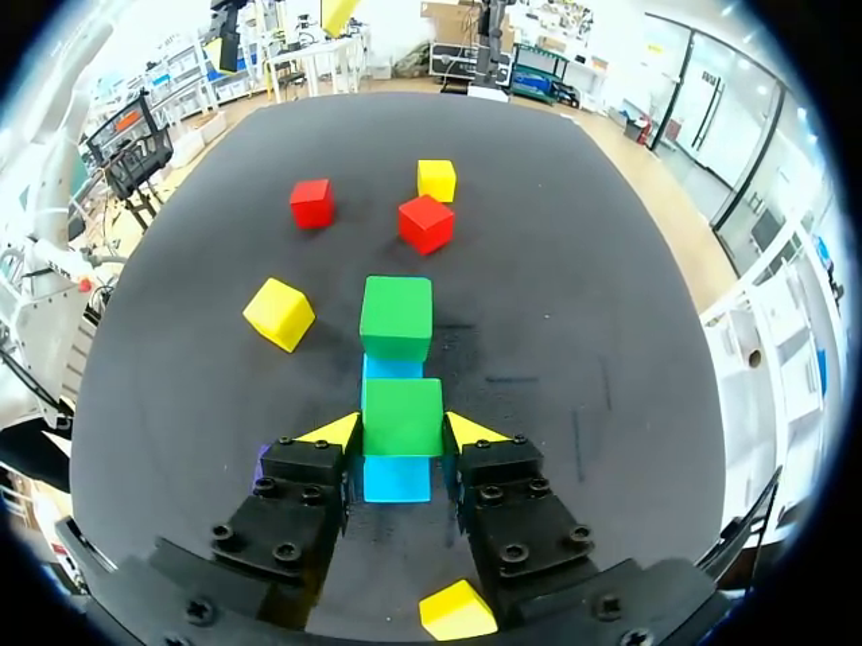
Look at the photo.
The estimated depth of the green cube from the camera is 9.8 cm.
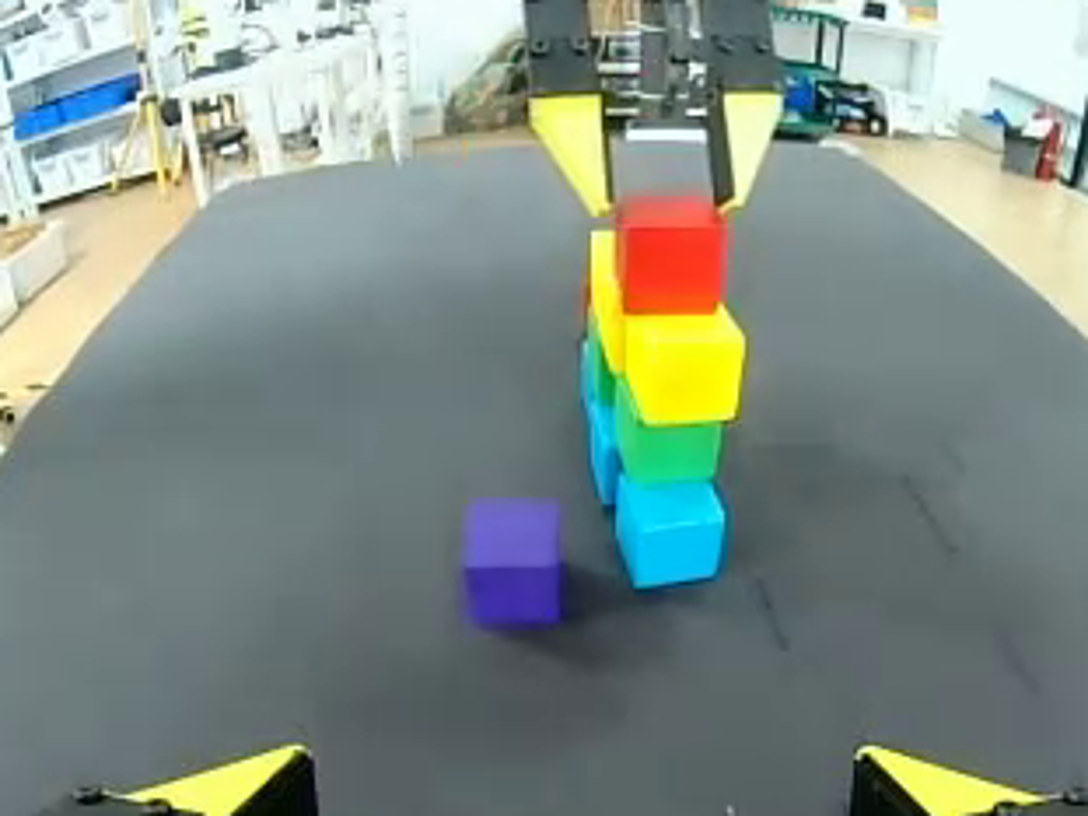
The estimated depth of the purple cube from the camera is 22.6 cm.
